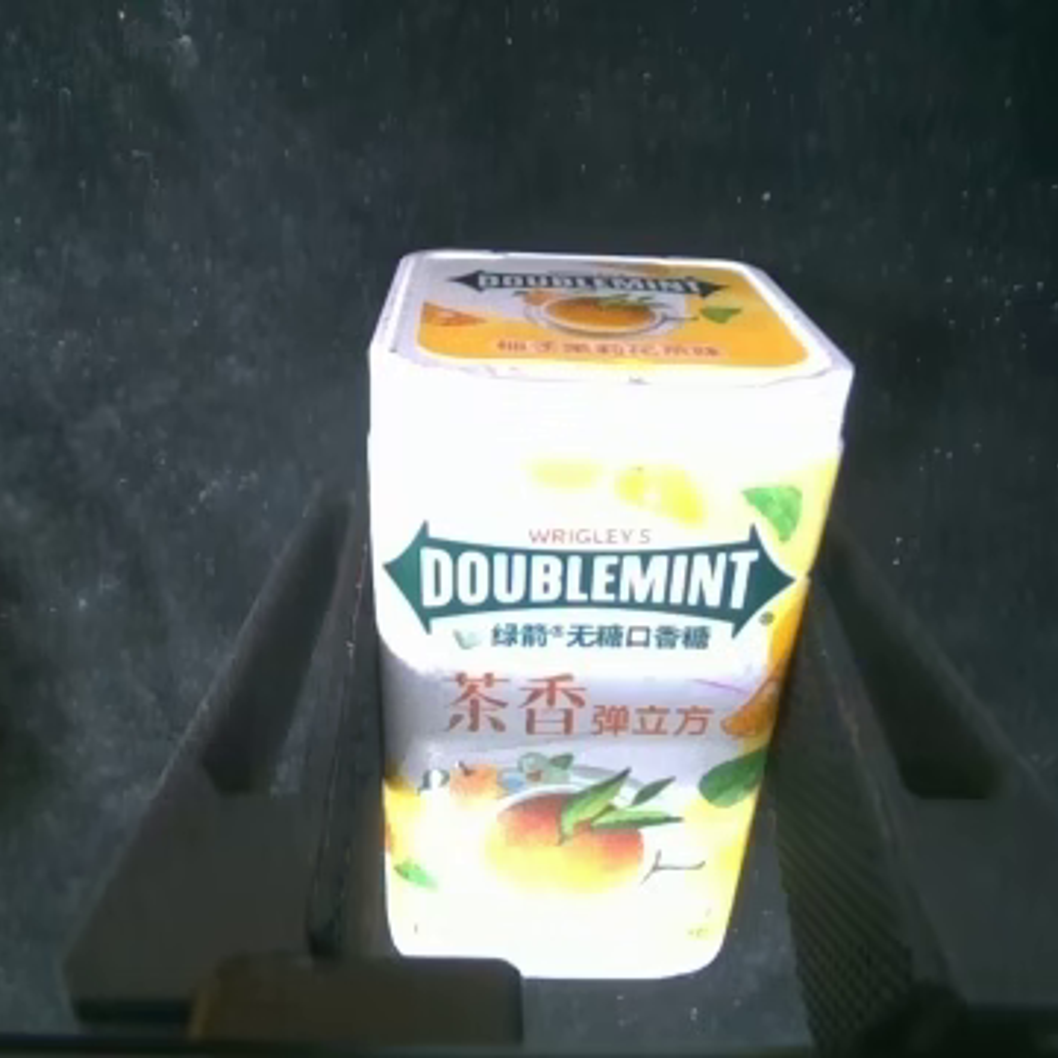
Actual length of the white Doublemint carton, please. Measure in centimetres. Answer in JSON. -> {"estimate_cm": 8.3}
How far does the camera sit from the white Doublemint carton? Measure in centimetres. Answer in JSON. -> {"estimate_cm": 8.1}
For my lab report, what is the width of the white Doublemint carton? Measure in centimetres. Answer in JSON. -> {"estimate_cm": 4.1}
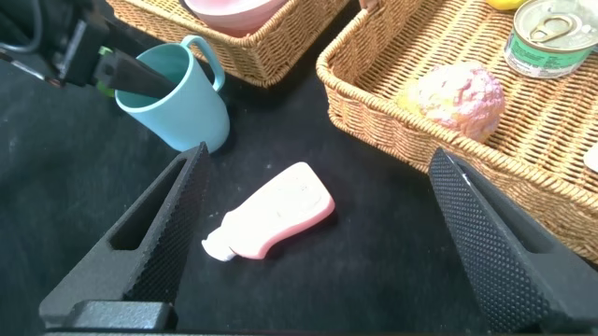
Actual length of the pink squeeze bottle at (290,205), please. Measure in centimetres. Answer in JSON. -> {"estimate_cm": 11.1}
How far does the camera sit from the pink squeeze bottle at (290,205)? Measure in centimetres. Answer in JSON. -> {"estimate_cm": 25.2}
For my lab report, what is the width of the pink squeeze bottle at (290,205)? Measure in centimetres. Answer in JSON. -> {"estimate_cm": 4.6}
